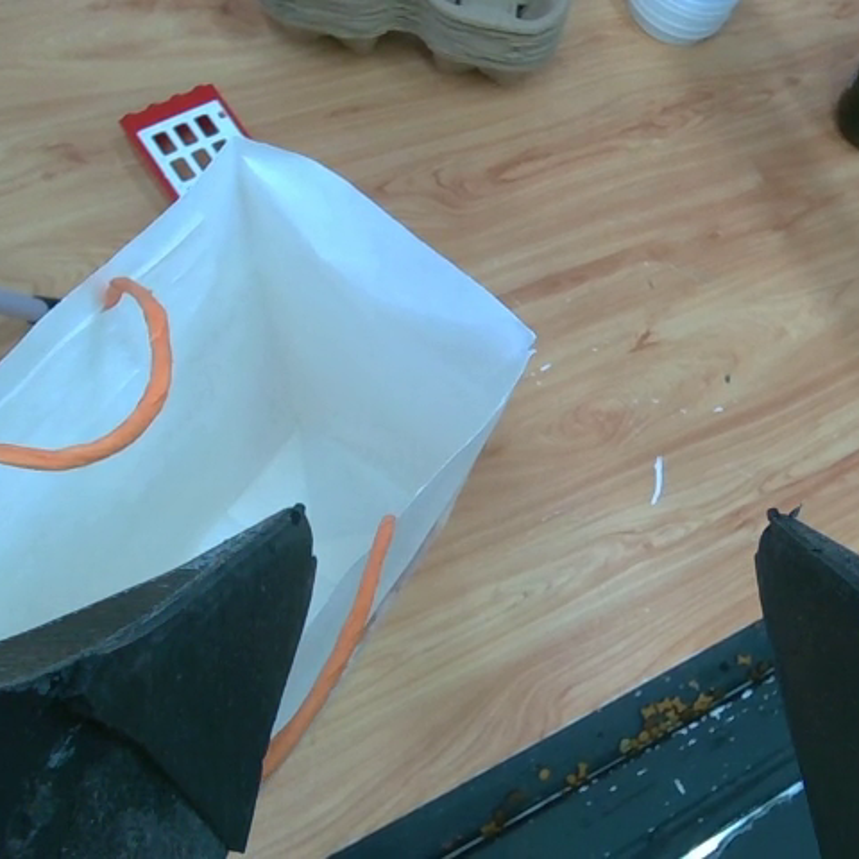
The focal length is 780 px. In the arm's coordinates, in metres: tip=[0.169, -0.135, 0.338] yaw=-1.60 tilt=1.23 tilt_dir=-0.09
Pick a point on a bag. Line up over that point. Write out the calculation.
Bag: pixel (319, 385)
Going straight down, the gripper lands at: (426, 644)
Offset right in the picture: about -0.065 m
Offset up in the picture: about 0.114 m
Picture right, in the arm's axes = (cos(yaw), sin(yaw)) = (cos(-1.60), sin(-1.60)) = (-0.029, -1.000)
Picture up, in the arm's axes = (-sin(yaw), cos(yaw)) = (1.000, -0.029)
Move = offset right * picture right + offset up * picture up = -0.065 * (-0.029, -1.000) + 0.114 * (1.000, -0.029) = (0.116, 0.062) m
Goal = tip + move = (0.169, -0.135) + (0.116, 0.062) = (0.285, -0.073) m
Distance to move = sqrt(0.116^2 + 0.062^2) = 0.132 m
Lined up to begin with (within 0.02 m)? 0.132 >= 0.02, so no
